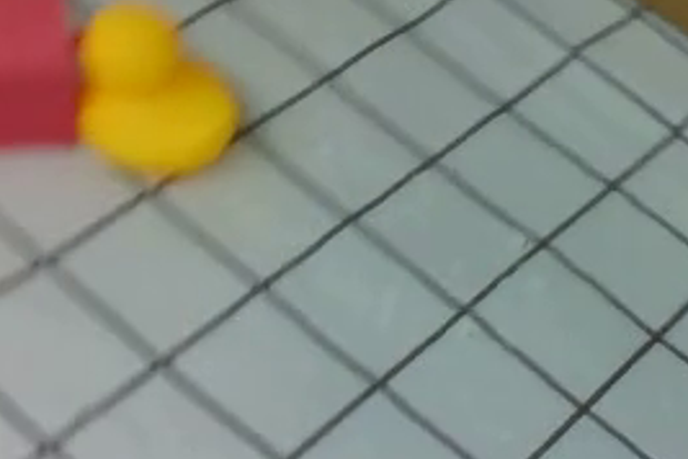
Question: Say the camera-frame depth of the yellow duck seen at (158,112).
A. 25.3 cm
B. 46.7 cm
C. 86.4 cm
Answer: B.

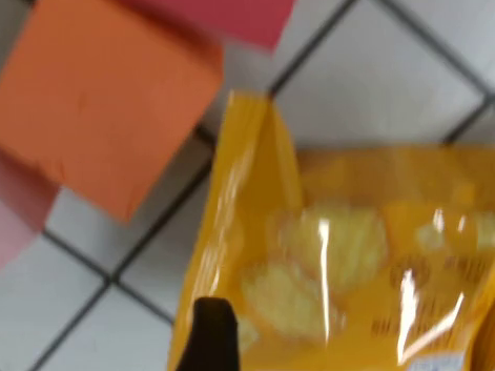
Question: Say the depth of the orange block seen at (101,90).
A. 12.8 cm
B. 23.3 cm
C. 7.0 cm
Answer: A.

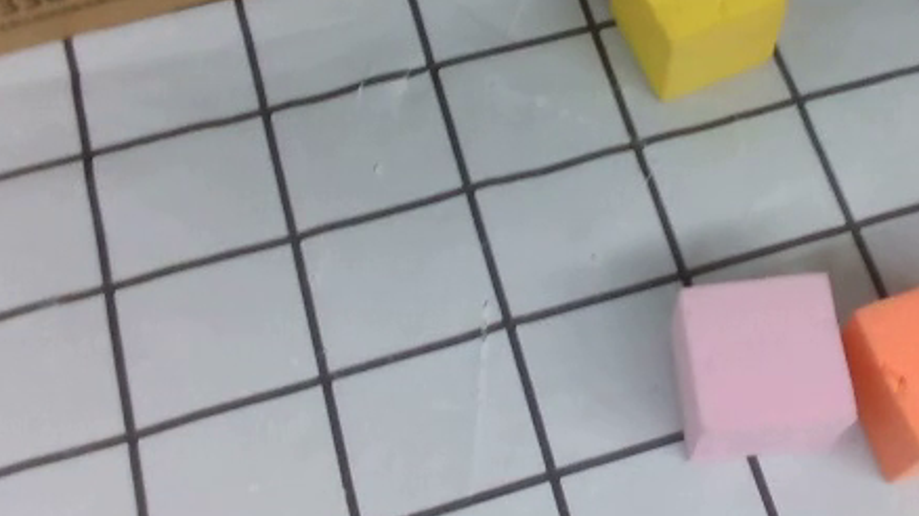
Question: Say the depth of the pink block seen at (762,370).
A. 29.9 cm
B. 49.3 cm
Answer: A.

